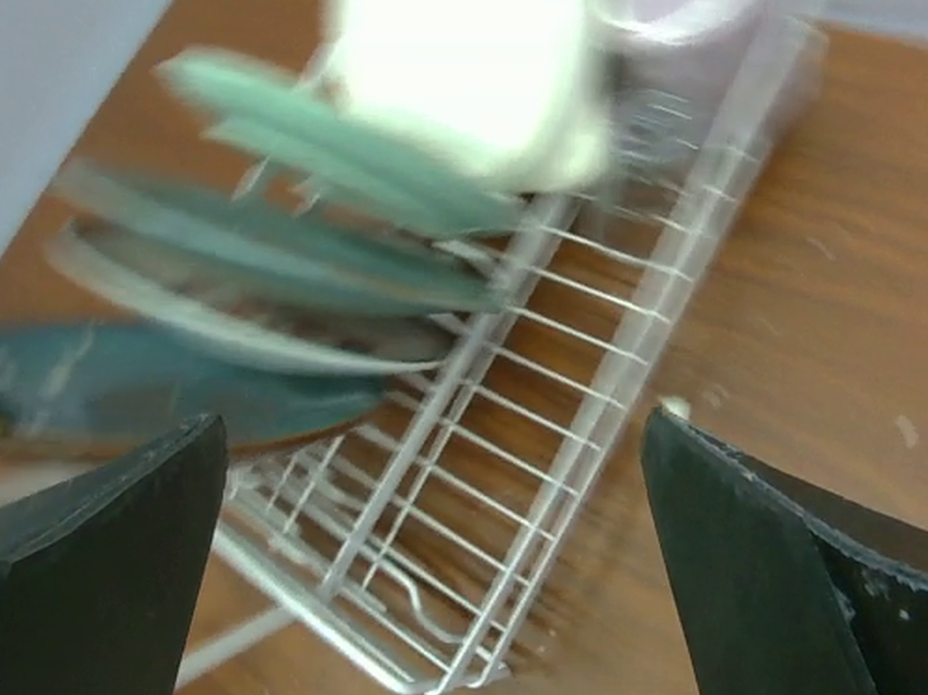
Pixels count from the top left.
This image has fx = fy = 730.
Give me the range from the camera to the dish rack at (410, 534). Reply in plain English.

It's about 456 millimeters away.

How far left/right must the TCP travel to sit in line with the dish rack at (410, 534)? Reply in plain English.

Probably 17 millimeters to the left.

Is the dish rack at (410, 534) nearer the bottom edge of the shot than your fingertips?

Yes.

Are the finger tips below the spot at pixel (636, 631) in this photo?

No.

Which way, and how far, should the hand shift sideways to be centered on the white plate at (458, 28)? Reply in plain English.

For the white plate at (458, 28): 12 millimeters to the right.

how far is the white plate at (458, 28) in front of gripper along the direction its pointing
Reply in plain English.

301 millimeters in the pointing direction.

